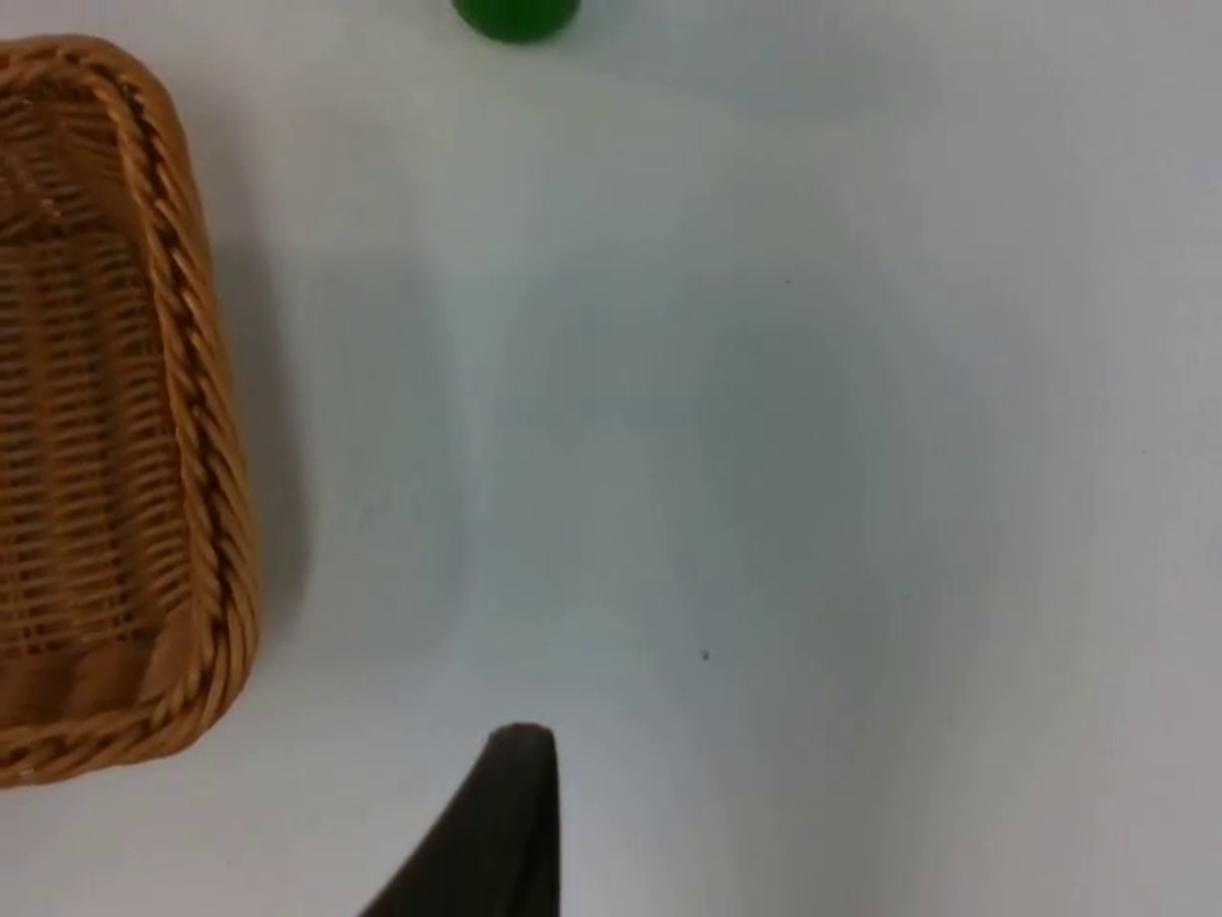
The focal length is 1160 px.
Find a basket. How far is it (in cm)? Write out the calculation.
Position in the image: (193, 440)
Edge pixels: (129, 56), (129, 763)
Apparent span = 763 - 56 = 707 px
True span ≈ 18.7 cm
Depth = focal length · true span / apparent span = 1160 · 18.7 / 707 = 30.7 cm
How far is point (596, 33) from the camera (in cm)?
39.1
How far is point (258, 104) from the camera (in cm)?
38.8
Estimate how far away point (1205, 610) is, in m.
0.351
